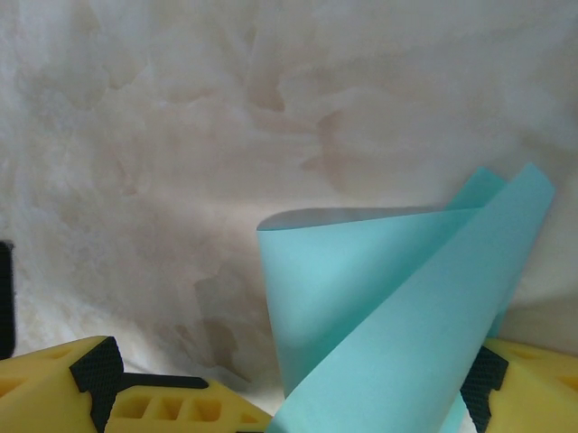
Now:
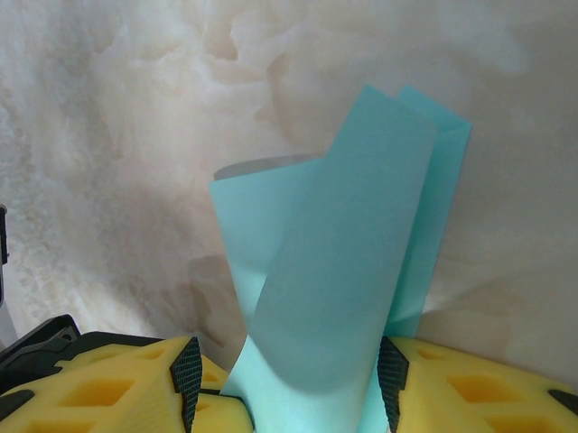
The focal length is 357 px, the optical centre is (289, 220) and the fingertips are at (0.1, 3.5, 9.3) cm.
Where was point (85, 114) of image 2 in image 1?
[91, 147]
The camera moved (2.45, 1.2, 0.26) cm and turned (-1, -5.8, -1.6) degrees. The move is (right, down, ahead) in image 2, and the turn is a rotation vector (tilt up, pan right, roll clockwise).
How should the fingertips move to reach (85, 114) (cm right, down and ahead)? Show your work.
Match in image 1: (91, 147)
Lens distortion: small
Corrected for the turn = (91, 147) rotated by (1, 5.8, 1.6) degrees = (137, 139)
Shift in x = 137 − 85 = 52 px
Pixels from centre = 137 − 289 = -152 px
Depth = (focal length × move right − pixels from centre × move ahead) ÷ shift = (357 × 2.45 − (-152) × 0.26) ÷ 52 = (874.65 − (-39.52)) ÷ 52 = 914.17 ÷ 52 = 17.6 cm
Right of the camera ≈ -10.2 cm
Down from the camera ≈ -5.3 cm
From the fingertips = (right, down, depth) − fingertips = (-10.2, -5.3, 17.6) − (0.1, 3.5, 9.3) = (-10.3, -8.8, 8.3) cm
Between the fingers? no
